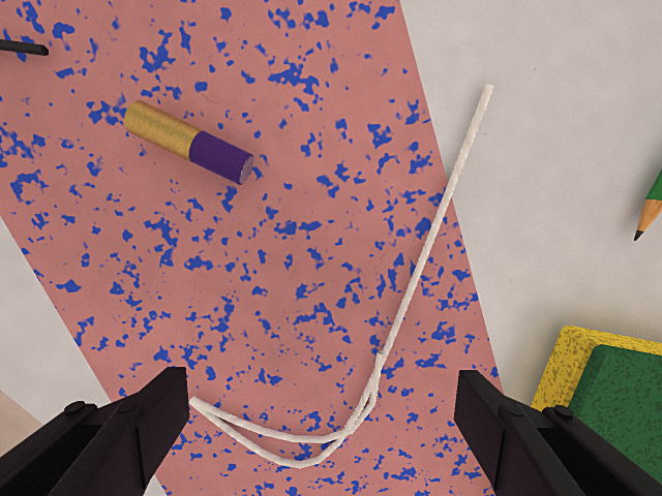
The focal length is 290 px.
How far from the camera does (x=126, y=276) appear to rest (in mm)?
141

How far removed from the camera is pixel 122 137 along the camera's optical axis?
128 mm

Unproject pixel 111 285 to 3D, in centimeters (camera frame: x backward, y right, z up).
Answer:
(-14.2, -11.0, -1.9)

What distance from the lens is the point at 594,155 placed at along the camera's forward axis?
5.17 inches

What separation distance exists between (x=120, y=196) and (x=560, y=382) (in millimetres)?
231

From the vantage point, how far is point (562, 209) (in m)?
0.136

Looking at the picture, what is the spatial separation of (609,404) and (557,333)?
3.4 centimetres

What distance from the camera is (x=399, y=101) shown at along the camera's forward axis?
0.126 metres

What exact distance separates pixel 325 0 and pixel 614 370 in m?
0.201

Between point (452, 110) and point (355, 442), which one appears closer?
point (452, 110)

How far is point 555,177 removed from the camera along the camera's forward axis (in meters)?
0.133

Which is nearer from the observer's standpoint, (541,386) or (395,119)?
(395,119)

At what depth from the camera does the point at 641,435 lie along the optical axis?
0.132 metres

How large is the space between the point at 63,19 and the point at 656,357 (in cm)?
29.2

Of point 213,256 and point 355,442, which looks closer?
point 213,256

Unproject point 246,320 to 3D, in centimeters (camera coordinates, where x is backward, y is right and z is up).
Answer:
(-14.7, -4.3, -3.8)

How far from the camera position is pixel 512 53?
0.122 meters
